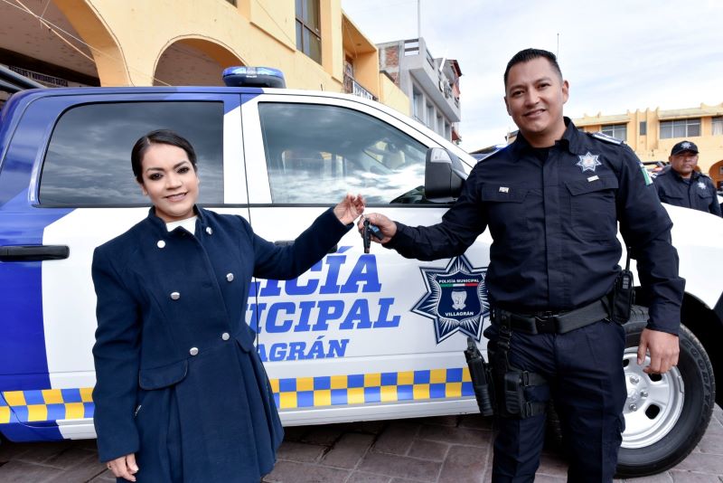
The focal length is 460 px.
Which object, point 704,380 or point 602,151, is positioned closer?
point 602,151

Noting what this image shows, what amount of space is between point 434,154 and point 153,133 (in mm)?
1054

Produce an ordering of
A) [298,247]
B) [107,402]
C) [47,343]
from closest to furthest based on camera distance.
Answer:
1. [107,402]
2. [298,247]
3. [47,343]

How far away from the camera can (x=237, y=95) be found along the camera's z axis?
2113mm

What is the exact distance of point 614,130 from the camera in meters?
41.2

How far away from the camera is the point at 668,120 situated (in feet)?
130

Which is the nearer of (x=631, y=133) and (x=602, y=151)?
(x=602, y=151)

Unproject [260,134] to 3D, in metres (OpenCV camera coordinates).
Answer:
(-0.46, -0.48, 2.08)

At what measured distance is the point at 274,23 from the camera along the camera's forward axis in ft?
26.2

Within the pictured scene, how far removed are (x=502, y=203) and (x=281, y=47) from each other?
7.75m

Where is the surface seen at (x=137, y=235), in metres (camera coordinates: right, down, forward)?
(-0.58, -0.02, 1.20)

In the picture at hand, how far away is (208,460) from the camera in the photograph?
120 centimetres

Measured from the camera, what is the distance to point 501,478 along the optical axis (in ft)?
5.16

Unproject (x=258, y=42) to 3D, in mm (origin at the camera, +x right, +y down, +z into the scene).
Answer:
(-1706, -3271, 7602)

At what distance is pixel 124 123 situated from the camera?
205 centimetres

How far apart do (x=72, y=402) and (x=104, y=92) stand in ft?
4.43

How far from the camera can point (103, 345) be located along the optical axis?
1.14m

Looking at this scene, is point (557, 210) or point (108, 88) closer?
point (557, 210)

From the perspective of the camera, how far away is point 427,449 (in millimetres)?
2348

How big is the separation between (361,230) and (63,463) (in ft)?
6.52

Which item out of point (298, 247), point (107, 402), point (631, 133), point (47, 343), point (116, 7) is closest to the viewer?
point (107, 402)

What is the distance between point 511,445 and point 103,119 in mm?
2113

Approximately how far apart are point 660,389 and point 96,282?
2.28 meters
